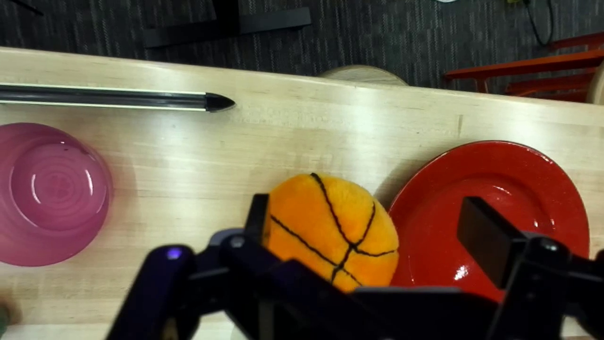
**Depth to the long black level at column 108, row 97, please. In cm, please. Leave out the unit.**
31.5

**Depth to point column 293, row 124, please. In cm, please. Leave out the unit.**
35.3

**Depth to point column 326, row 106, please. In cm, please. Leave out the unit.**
35.6

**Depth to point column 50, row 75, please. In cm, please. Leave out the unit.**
31.4

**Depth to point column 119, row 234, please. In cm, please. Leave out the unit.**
34.1

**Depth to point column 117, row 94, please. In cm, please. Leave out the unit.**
31.5

